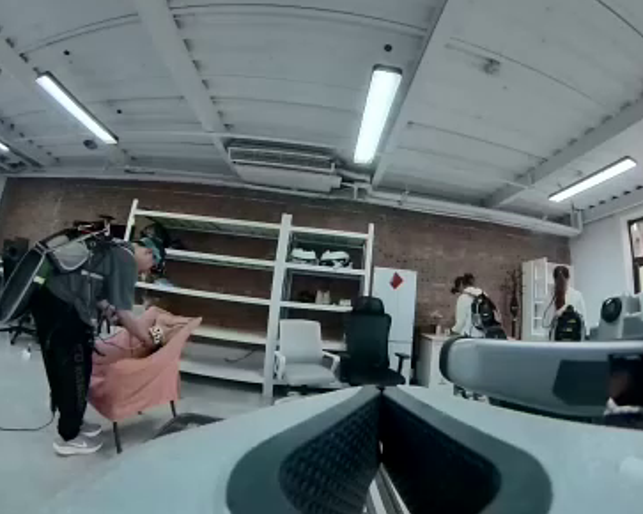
The spot at <372, 309> is how far from the camera?
(A) 8.38 m (B) 1.60 m (C) 2.78 m (D) 4.82 m
C
The spot at <356, 268> is how far from the camera?
(A) 2.51 m (B) 1.72 m (C) 1.18 m (D) 3.66 m
D
The spot at <519, 89> is how far from the camera?
(A) 1.65 m (B) 2.44 m
A
The spot at <500, 215> is how far from the camera?
(A) 5.76 m (B) 2.05 m (C) 3.44 m
C
The spot at <418, 43> is how far from the camera?
(A) 0.94 m (B) 1.56 m
B
The spot at <573, 220> is how far from the camera?
(A) 3.54 m (B) 7.75 m (C) 37.04 m (D) 16.94 m
A
How far into the scene is the spot at <307, 109>, counting from the camera?
(A) 3.98 m (B) 1.66 m (C) 2.57 m (D) 6.16 m
C
How far do you reckon the spot at <418, 43> is from the spot at <519, 89>?
(A) 0.17 m (B) 0.99 m (C) 0.31 m (D) 0.56 m
B
